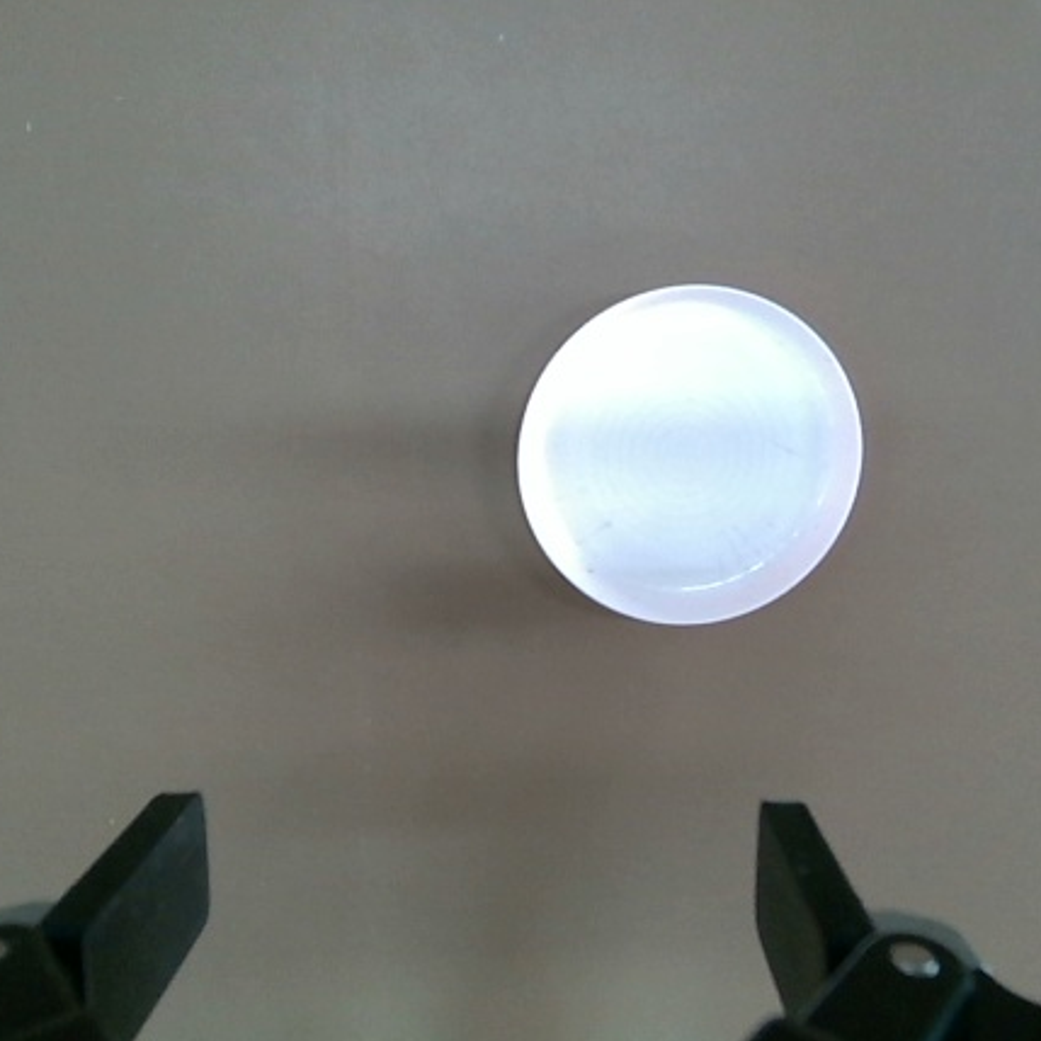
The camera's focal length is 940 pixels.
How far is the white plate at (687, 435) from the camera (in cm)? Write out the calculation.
Actual span ≈ 18.1 cm
Edges: (569, 575), (811, 333)
Span in pixels = √((811 - 569)² + (575 - 333)²) = 342 px
Depth = focal length · actual span / span in pixels = 940 · 18.1 / 342 = 49.7 cm
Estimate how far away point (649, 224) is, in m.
0.488
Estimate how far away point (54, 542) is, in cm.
50.8
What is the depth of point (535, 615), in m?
0.532
